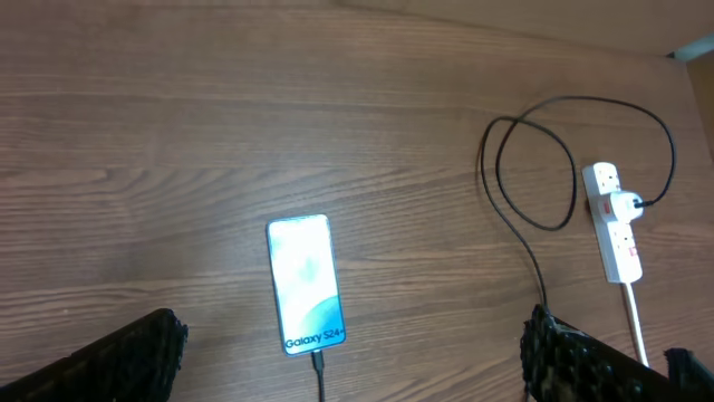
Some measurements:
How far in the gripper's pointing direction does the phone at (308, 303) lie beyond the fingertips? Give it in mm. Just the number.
264
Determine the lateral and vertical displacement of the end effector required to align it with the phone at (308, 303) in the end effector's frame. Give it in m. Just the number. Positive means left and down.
[0.059, 0.226]
